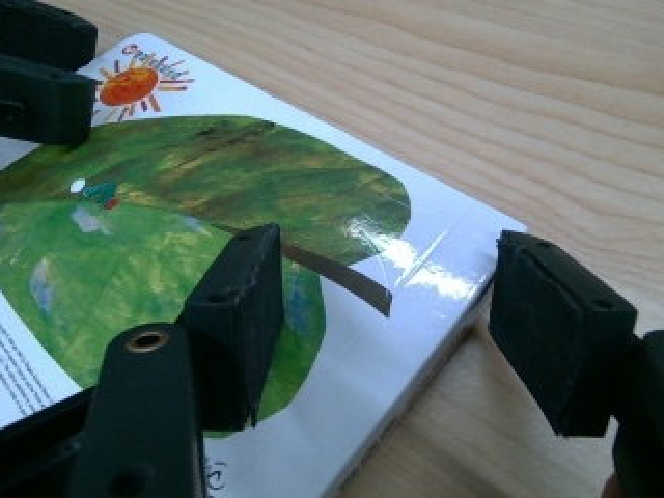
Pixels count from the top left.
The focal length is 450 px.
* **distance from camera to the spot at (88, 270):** 12 centimeters
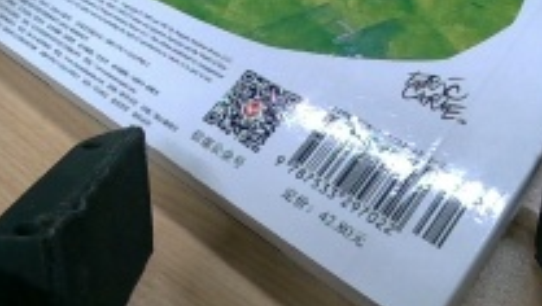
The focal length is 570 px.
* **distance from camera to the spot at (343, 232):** 9 centimeters
